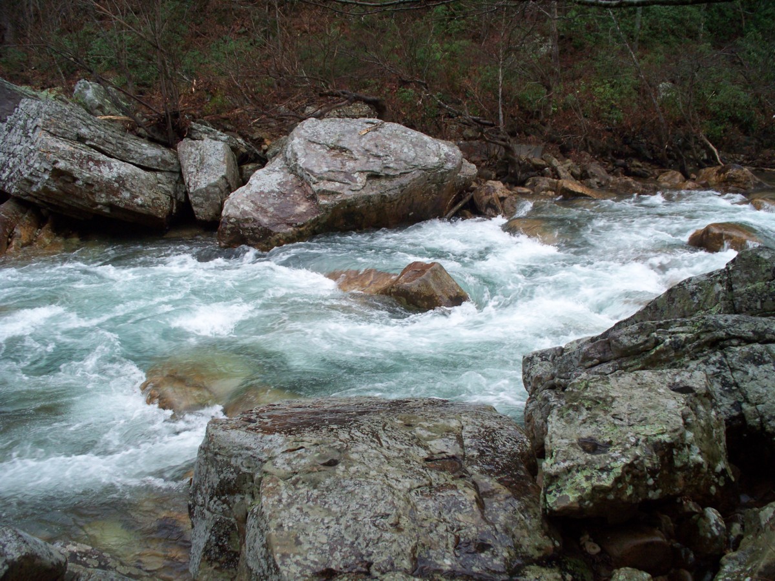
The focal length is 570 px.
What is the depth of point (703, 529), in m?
2.340
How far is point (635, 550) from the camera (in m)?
2.275
